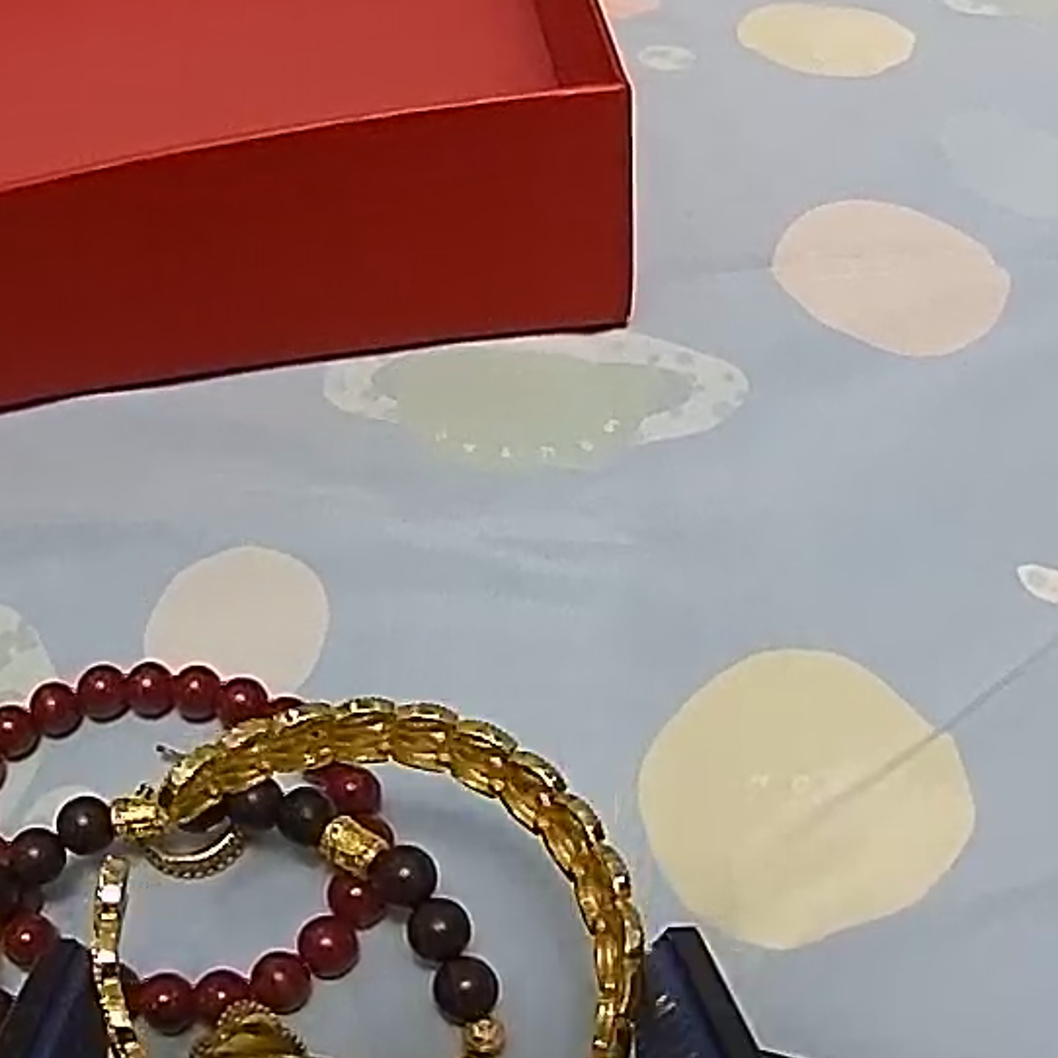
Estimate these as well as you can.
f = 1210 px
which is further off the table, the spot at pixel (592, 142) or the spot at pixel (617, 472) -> spot at pixel (592, 142)
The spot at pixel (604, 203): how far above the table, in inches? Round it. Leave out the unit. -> 1
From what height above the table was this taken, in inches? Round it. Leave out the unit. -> 6
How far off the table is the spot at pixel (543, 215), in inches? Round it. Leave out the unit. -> 1
